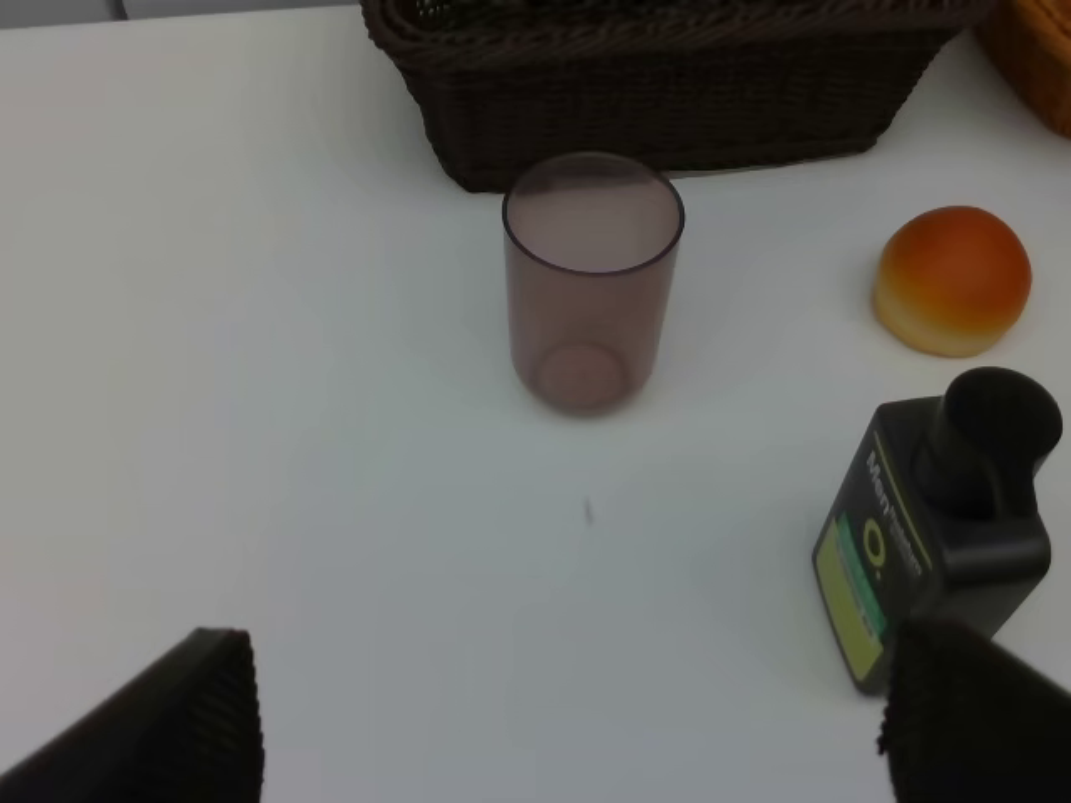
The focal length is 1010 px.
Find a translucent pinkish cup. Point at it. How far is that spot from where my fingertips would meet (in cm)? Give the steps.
Where the fingertips would meet: at (572, 653), depth ≈ 12.4 cm
Translucent pinkish cup: at (594, 276), depth ≈ 35.3 cm
Forward = object depth - fingertip depth = 35.3 - 12.4 = 22.9 cm
Right of the fingertips ≈ 1.4 cm
Down from the fingertips ≈ -7.5 cm
Straight-line distance = √(forward² + right² + down²) = √(22.9² + 1.4² + (-7.5)²) = 24.1 cm
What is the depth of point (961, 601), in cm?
28.3
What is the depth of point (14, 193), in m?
0.513
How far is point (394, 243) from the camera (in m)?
0.495
